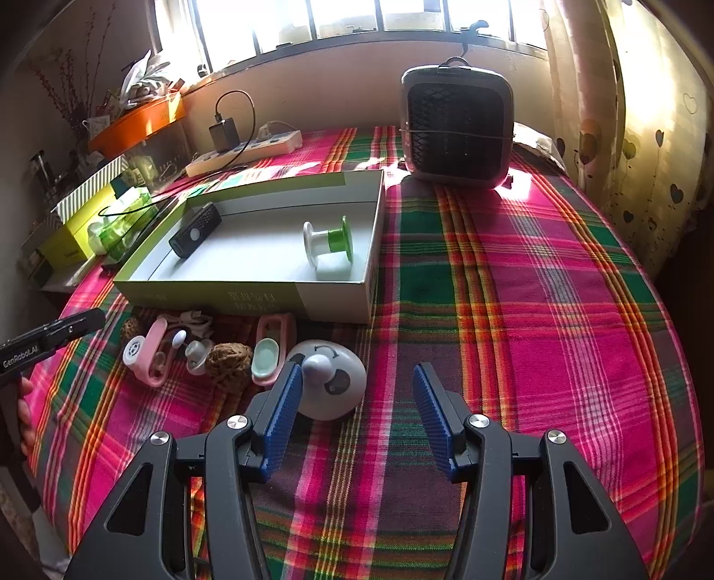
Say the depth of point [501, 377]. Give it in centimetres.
About 12.9 cm from the camera.
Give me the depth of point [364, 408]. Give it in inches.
It's roughly 5.2 in from the lens.
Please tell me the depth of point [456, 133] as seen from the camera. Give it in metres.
Maybe 0.213 m.
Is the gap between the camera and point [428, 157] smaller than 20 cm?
No.
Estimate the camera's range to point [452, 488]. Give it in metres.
That's 0.097 m.
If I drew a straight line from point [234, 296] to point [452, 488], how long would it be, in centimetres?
Approximately 16.3 cm.
